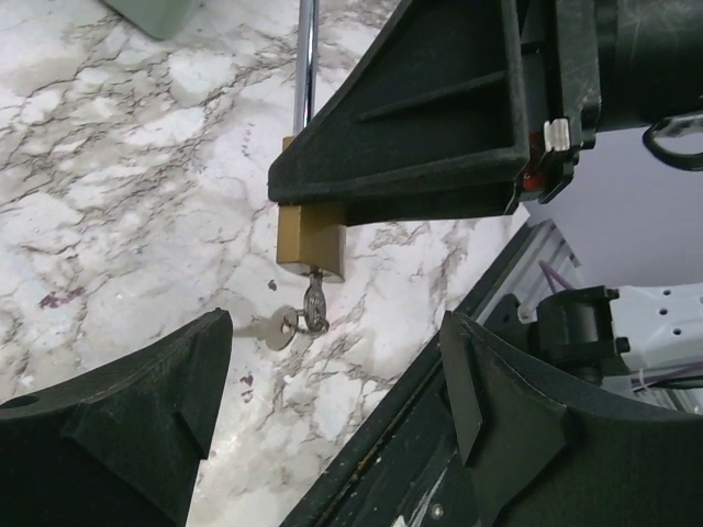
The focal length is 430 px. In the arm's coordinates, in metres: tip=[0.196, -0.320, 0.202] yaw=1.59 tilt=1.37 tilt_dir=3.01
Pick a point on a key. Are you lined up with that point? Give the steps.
Key: at (314, 299)
Going straight down, the gripper lands at: (176, 395)
Offset right in the picture ≈ -0.001 m
Offset up in the picture ≈ 0.013 m
Picture right, in the arm's axes = (cos(yaw), sin(yaw)) = (cos(1.59), sin(1.59)) = (-0.019, 1.000)
Picture up, in the arm's axes = (-sin(yaw), cos(yaw)) = (-1.000, -0.019)
Move = offset right * picture right + offset up * picture up = -0.001 * (-0.019, 1.000) + 0.013 * (-1.000, -0.019) = (-0.013, -0.001) m
Target = tip + move = (0.196, -0.320) + (-0.013, -0.001) = (0.183, -0.321) m
Length of the move = sqrt((-0.013)^2 + (-0.001)^2) = 0.013 m
Lined up (within 0.02 m)? 0.013 < 0.02, so yes
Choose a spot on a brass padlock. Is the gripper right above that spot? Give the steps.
Brass padlock: at (309, 244)
Going straight down, the gripper lands at: (176, 395)
Offset right in the picture ≈ -0.016 m, ignoring height (the point only appears right of the landing spot because of the viewpoint)
Offset up in the picture ≈ 0.024 m
Picture right, in the arm's axes = (cos(yaw), sin(yaw)) = (cos(1.59), sin(1.59)) = (-0.019, 1.000)
Picture up, in the arm's axes = (-sin(yaw), cos(yaw)) = (-1.000, -0.019)
Move = offset right * picture right + offset up * picture up = -0.016 * (-0.019, 1.000) + 0.024 * (-1.000, -0.019) = (-0.024, -0.016) m
Target = tip + move = (0.196, -0.320) + (-0.024, -0.016) = (0.172, -0.336) m
Length of the move = sqrt((-0.024)^2 + (-0.016)^2) = 0.029 m
Lined up (within 0.02 m)? 0.029 >= 0.02, so no
